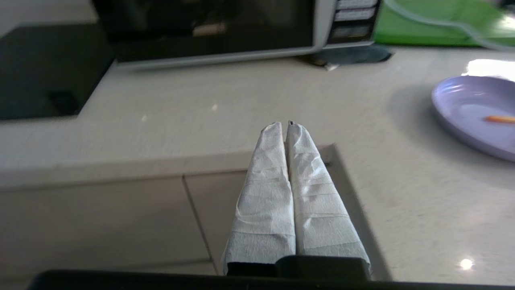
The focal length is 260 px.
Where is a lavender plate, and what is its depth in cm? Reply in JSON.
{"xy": [471, 98], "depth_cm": 42.2}
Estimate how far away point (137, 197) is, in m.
0.386
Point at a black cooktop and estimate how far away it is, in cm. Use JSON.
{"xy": [34, 94], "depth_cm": 46.8}
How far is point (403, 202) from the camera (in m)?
0.287
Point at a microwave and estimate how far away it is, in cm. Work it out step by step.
Pixel: (163, 32)
Edge pixels: (105, 33), (372, 33)
Apparent size = 372 − 105 = 267 px
True size ≈ 46.3 cm
Distance = focal length × true size ÷ apparent size = 260 × 46.3 ÷ 267 = 45.1 cm
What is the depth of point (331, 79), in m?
0.454
